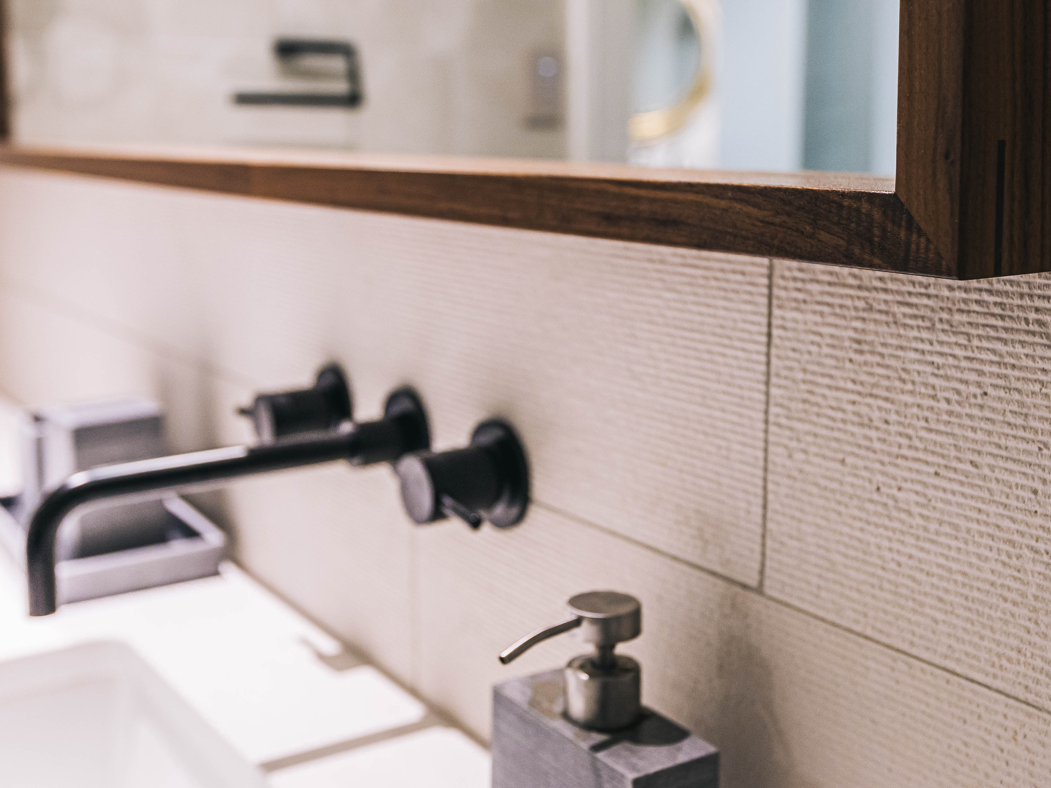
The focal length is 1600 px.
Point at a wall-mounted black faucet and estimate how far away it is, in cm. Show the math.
Pixel: (352, 443)
Edges: (32, 516), (521, 447)
Apparent size = √((521 − 32)² + (516 − 447)²) = 494 px
True size ≈ 22.0 cm
Depth = focal length × true size ÷ apparent size = 1600 × 22.0 ÷ 494 = 71.3 cm
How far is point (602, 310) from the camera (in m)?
0.675
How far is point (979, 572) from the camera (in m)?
0.543
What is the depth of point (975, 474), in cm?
54.2
